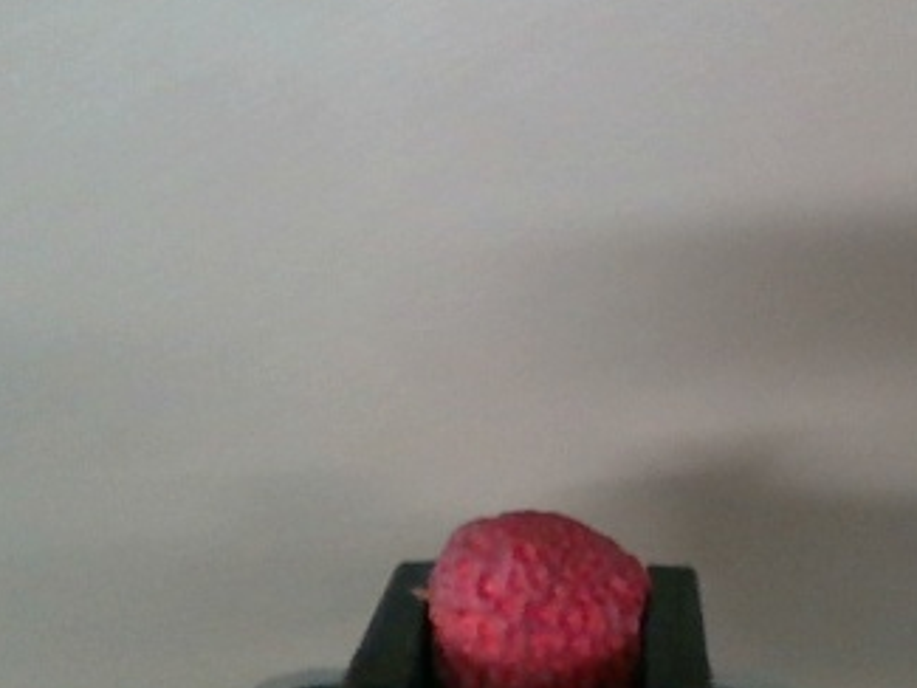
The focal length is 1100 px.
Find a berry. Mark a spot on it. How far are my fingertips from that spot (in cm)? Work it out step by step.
Where the fingertips would meet: at (550, 630), depth ≈ 16.4 cm
Berry: at (537, 602), depth ≈ 13.4 cm
Forward = object depth - fingertip depth = 13.4 - 16.4 = -3.0 cm
Right of the fingertips ≈ 0.0 cm
Down from the fingertips ≈ -1.4 cm
Total distance = sqrt(forward^2 + right^2 + down^2) = sqrt((-3.0)^2 + 0.0^2 + (-1.4)^2) = 3.3 cm
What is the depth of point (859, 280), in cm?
20.7
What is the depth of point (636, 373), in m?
0.214
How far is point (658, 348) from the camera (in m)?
0.213
